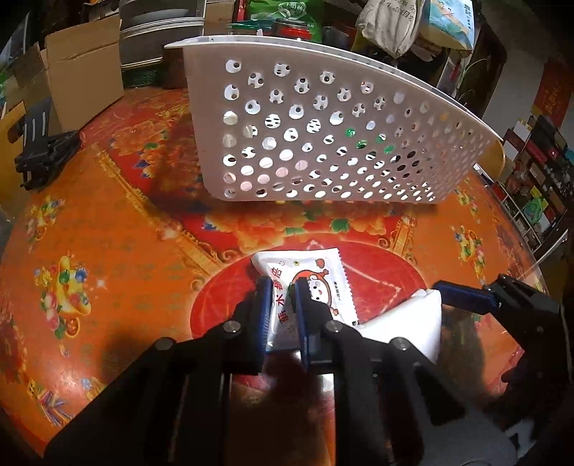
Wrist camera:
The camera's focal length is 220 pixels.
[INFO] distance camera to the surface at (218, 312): 12.3 cm
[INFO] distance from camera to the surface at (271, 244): 16.0 cm
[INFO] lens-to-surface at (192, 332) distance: 11.2 cm
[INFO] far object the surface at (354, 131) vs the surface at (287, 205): The surface at (287, 205)
